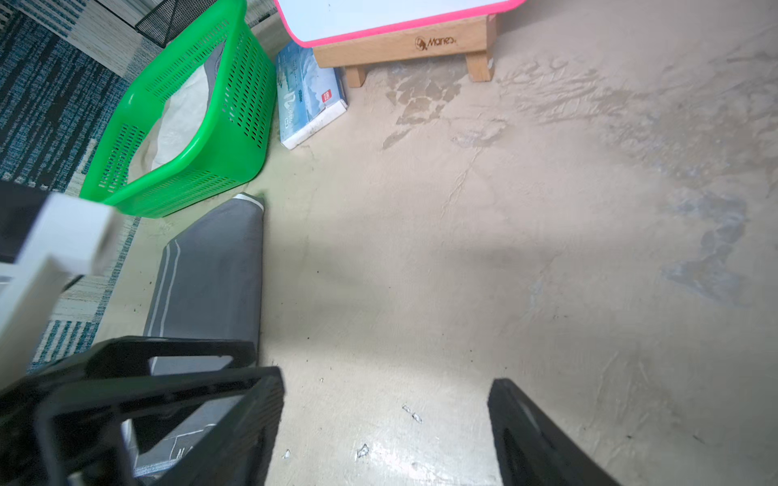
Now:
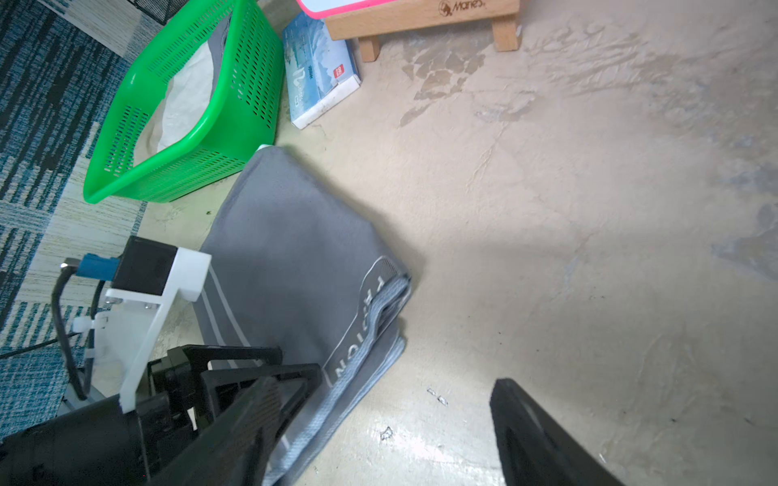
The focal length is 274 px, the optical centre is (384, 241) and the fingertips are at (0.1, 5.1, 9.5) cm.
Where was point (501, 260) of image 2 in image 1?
[473, 280]
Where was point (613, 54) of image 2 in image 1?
[575, 88]
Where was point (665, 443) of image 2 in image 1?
[622, 459]
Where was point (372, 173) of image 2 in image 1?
[355, 193]
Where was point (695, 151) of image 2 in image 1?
[646, 179]
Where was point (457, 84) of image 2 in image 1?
[435, 111]
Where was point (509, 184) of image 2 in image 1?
[481, 207]
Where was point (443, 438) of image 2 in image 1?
[416, 455]
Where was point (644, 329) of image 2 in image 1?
[602, 347]
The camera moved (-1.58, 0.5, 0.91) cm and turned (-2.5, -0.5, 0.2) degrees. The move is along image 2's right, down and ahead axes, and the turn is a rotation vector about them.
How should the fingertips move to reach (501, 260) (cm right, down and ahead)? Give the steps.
In image 1: (473, 280)
Lens distortion: small
Without the rotation = (473, 280) rotated by (2.5, 0.5, -0.2) degrees = (475, 268)
Parallax in x = 475 − 501 = -26 px
Pixels from centre = 475 − 384 = 91 px
Depth = (focal length × move right − pixels from centre × move ahead) ÷ parallax = (274 × (-1.58) − 91 × 0.91) ÷ (-26) = (-432.92 − 82.81) ÷ (-26) = -515.73 ÷ (-26) = 19.8 cm
Right of the camera = (x − centre x) × depth ÷ focal length = (501 − 384) × 19.8 ÷ 274 = 8.5 cm
Down from the camera = (y − centre y) × depth ÷ focal length = (260 − 241) × 19.8 ÷ 274 = 1.4 cm
From the fingertips = (right, down, depth) − fingertips = (8.5, 1.4, 19.8) − (0.1, 5.1, 9.5) = (8.4, -3.7, 10.3) cm
Would closing now pinch that exact spot? no
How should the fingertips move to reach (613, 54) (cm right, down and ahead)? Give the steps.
In image 1: (575, 88)
Lens distortion: small
Without the rotation = (575, 88) rotated by (2.5, 0.5, -0.2) degrees = (583, 70)
Parallax in x = 583 − 613 = -30 px
Pixels from centre = 583 − 384 = 199 px
Depth = (focal length × move right − pixels from centre × move ahead) ÷ parallax = (274 × (-1.58) − 199 × 0.91) ÷ (-30) = (-432.92 − 181.09) ÷ (-30) = -614.01 ÷ (-30) = 20.5 cm
Right of the camera ≈ 17.3 cm
Down from the camera ≈ -13.1 cm
From the fingertips = (right, down, depth) − fingertips = (17.3, -13.1, 20.5) − (0.1, 5.1, 9.5) = (17.2, -18.2, 11.0) cm
Would closing now pinch that exact spot? no
